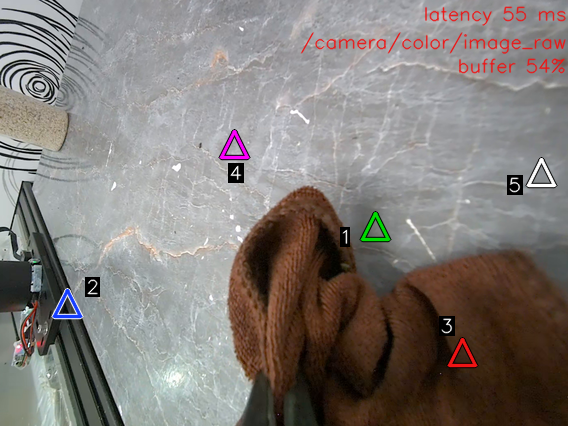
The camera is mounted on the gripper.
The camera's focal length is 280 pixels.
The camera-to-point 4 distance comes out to 0.182 metres.
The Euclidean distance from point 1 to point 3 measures 0.051 metres.
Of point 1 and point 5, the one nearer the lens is point 5.
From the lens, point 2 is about 0.318 metres away.
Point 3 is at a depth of 0.082 metres.
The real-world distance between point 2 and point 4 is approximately 0.299 metres.
